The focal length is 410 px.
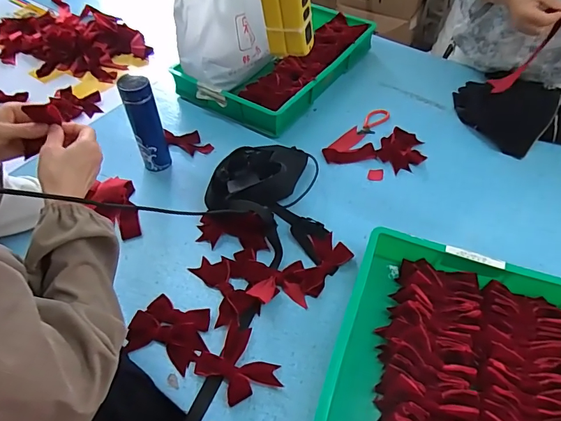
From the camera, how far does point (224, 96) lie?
3.399 feet

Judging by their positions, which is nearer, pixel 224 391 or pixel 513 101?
pixel 224 391

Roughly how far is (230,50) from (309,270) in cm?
64.4

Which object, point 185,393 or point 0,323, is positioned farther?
point 185,393

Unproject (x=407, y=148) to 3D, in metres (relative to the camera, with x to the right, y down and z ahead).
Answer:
(0.315, -0.155, 1.012)

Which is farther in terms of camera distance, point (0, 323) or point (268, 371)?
point (268, 371)

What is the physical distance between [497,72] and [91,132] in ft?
3.625

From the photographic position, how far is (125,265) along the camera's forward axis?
2.622ft

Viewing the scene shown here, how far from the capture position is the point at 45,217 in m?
0.442

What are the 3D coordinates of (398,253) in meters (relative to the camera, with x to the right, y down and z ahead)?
(0.221, 0.081, 0.765)

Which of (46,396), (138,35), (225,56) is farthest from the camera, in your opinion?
(138,35)

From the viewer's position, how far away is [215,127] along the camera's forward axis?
3.462 ft

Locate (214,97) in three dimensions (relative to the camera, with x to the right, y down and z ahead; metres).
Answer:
(-0.172, -0.294, 1.060)

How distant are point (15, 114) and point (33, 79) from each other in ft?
2.725

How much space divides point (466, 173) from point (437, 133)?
6.14 inches

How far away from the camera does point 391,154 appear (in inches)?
39.30

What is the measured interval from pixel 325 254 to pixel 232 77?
0.592m

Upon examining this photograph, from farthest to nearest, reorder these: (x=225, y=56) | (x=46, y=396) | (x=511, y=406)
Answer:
(x=225, y=56)
(x=511, y=406)
(x=46, y=396)

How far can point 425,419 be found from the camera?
589 millimetres

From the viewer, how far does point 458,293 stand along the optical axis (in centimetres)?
72.7

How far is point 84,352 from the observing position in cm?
40.3

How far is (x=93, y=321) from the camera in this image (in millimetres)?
428

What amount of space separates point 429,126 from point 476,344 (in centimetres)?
61.0
